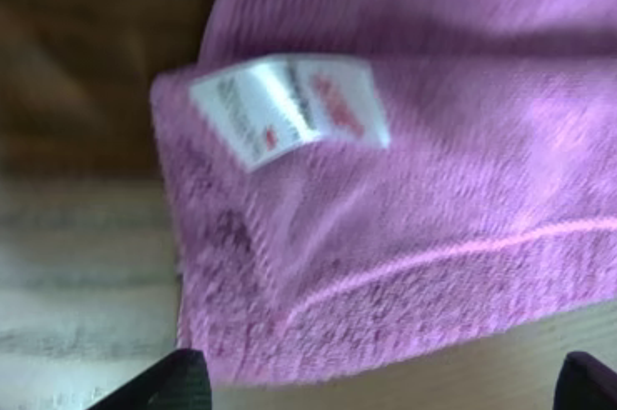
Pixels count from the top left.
- To slip past the cloth at column 616, row 34 without contact, should the gripper travel along the left or right part of the frame? Answer in JSON.
- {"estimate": "left"}
- If something struck the cloth at column 616, row 34 on its left as seen in the photo, would the cloth at column 616, row 34 move toward the edge or the middle of the frame? Answer in JSON.
- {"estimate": "the edge"}
